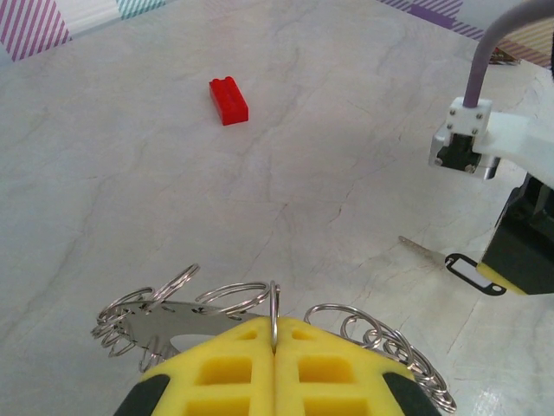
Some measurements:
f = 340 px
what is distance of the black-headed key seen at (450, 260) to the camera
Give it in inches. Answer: It's roughly 12.0 inches from the lens.
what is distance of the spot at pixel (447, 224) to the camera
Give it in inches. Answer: It's roughly 13.2 inches from the lens.
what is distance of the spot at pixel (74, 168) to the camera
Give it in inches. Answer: It's roughly 13.9 inches from the lens.
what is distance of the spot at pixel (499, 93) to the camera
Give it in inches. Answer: It's roughly 18.6 inches from the lens.
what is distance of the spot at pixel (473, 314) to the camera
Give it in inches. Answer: It's roughly 11.1 inches from the lens.
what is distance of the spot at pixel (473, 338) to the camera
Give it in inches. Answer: It's roughly 10.7 inches from the lens.
